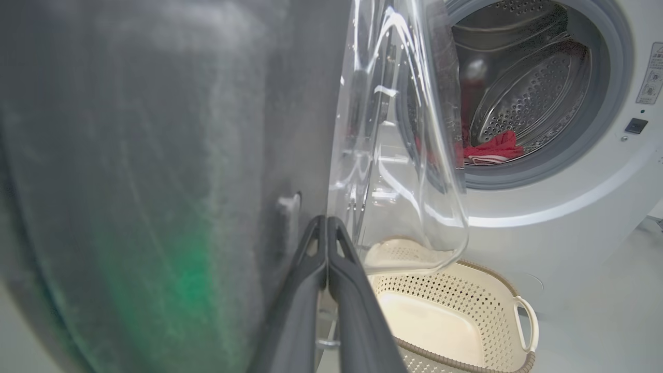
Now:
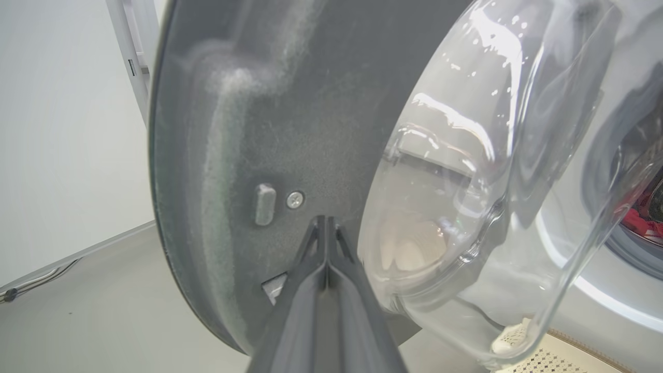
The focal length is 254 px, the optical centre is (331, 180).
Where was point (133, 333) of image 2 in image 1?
out of view
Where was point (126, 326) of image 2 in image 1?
out of view
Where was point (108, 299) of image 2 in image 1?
out of view
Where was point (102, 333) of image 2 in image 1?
out of view
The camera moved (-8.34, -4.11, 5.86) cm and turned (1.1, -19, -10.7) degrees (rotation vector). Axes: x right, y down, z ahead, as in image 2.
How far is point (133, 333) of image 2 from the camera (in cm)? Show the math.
In image 1: out of view, so can't triangulate
Depth ≈ 45.1 cm
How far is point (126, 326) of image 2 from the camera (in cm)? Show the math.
In image 1: out of view, so can't triangulate
Depth ≈ 45.8 cm
